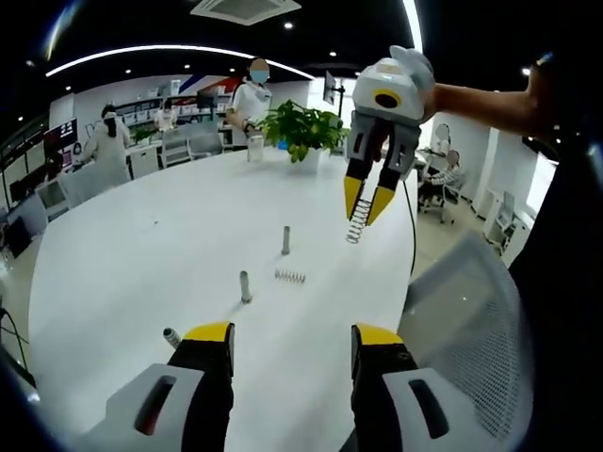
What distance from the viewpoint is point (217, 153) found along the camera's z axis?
6.817ft

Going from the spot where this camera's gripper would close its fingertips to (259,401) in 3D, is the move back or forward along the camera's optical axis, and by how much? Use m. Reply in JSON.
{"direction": "forward", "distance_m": 0.045}

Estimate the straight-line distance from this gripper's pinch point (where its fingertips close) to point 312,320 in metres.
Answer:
0.165

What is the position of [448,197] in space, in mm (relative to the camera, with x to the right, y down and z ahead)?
(2401, -589, 2422)

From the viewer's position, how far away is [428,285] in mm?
299

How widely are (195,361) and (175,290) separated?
27.0 centimetres

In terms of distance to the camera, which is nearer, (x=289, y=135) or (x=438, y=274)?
(x=438, y=274)

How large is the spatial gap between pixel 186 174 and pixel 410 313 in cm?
98.0

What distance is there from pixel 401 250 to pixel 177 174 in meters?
0.953

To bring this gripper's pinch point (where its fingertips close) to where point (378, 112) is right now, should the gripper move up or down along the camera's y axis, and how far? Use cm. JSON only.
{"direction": "up", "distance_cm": 19.1}

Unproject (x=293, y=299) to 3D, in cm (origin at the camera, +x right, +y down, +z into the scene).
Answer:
(-0.4, 10.1, 29.6)

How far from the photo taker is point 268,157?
1.138 m

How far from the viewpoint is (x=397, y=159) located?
0.185m

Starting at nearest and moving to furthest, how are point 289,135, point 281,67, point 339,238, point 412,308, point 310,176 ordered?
point 412,308 → point 339,238 → point 289,135 → point 310,176 → point 281,67

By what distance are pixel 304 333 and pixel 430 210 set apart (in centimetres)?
361.0

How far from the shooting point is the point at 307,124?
2.344 ft

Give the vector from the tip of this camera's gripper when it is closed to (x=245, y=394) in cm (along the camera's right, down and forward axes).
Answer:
(-6.1, 12.1, 5.1)

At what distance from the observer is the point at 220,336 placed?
0.283 ft

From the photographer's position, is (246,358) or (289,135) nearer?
(246,358)

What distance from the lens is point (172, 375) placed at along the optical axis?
0.048m

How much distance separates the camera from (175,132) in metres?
2.243

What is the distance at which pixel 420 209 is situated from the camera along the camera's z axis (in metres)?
2.869

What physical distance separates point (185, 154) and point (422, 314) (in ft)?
10.417

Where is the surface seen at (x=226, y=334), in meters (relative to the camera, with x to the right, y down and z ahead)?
(-0.036, 0.052, 0.090)

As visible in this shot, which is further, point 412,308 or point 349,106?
point 349,106

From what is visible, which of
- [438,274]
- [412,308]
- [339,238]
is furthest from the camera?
[339,238]

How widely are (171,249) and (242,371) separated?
0.295 meters
